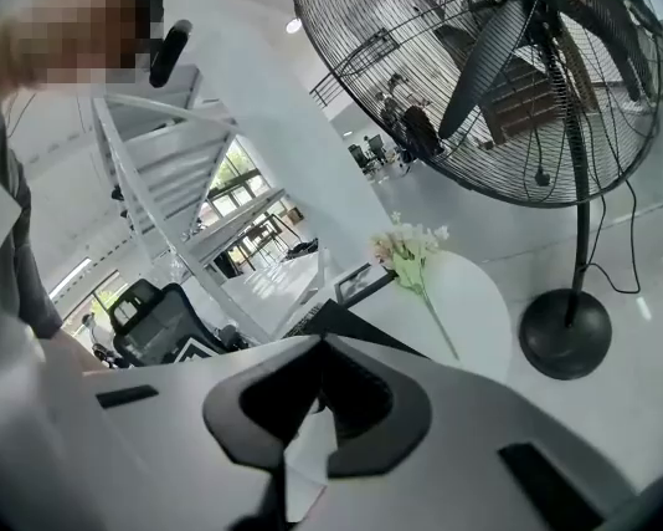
1. Is the spot at pixel (311, 266) more distant from the camera than 2300 millimetres? (Y/N)
N
2. Compare the depth of the spot at pixel (251, 134) and the spot at pixel (179, 294); which is closer to the camera?
the spot at pixel (251, 134)
3. So how far away from us is the spot at pixel (374, 310) in this picture (mm)?
378 millimetres
4. What is the depth value of the spot at pixel (329, 202) (mm)?
673 millimetres
5. What's the distance from my viewpoint to the spot at pixel (312, 113) (mm)?
559 millimetres
6. Give the depth of the spot at pixel (235, 111) relative to the camera. Report lengths in mm.
537 millimetres
7. Let me check the distance from the spot at pixel (312, 113) to the spot at pixel (179, 294). Report lengths in mm.
1106 millimetres
